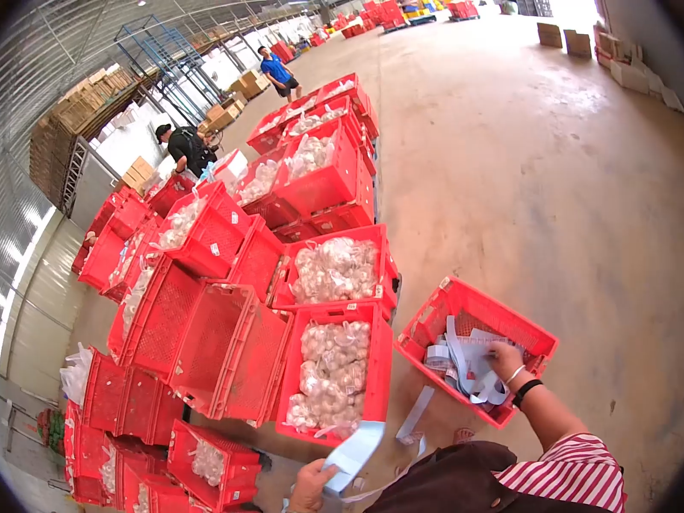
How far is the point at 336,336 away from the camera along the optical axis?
113.9 centimetres

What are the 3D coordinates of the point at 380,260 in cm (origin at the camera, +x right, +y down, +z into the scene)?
(17.7, 2.0, 120.0)

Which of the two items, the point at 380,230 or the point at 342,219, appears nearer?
the point at 380,230

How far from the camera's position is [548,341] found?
0.74m

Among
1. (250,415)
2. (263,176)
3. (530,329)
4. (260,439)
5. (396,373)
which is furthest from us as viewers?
(263,176)

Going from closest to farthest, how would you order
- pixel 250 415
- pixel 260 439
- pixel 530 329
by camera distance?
1. pixel 530 329
2. pixel 250 415
3. pixel 260 439

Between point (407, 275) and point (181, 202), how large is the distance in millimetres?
1501

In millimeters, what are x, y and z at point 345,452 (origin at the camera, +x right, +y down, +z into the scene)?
(8, 364, 389)

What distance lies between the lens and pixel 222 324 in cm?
130.0

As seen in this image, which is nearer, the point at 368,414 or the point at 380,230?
the point at 368,414

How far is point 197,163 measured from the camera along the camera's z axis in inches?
82.73

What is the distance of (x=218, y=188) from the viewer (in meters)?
1.14

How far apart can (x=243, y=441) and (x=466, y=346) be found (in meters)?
1.46

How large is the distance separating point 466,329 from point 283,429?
102.2cm

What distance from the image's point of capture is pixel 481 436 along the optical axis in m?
0.87

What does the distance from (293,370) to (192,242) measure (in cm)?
73.4

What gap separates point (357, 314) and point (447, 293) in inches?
17.14

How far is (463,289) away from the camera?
1.11 meters

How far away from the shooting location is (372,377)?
3.101 feet

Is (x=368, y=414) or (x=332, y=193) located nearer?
(x=368, y=414)

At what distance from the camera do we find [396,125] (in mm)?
2655

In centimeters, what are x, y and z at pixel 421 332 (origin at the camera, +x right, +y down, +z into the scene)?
(37.6, 35.7, 116.1)

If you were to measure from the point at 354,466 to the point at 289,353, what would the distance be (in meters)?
0.86
